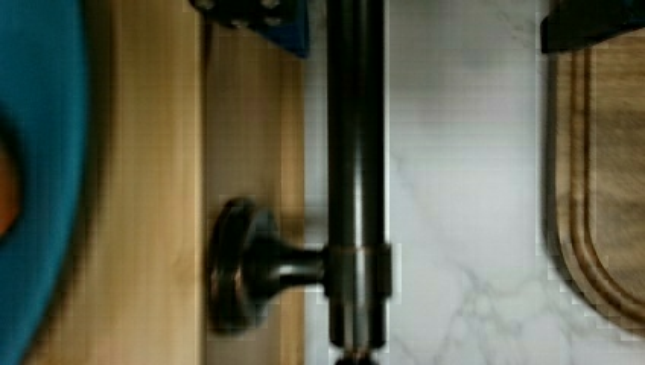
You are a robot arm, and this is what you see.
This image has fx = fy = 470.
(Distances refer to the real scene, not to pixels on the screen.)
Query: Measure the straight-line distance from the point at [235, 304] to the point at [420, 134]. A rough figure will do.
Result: 5 inches
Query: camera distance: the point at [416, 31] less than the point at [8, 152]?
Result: No
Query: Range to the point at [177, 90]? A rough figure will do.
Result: 5 inches
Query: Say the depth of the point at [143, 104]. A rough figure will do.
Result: 5 inches
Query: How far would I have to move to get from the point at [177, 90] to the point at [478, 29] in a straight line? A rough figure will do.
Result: 7 inches
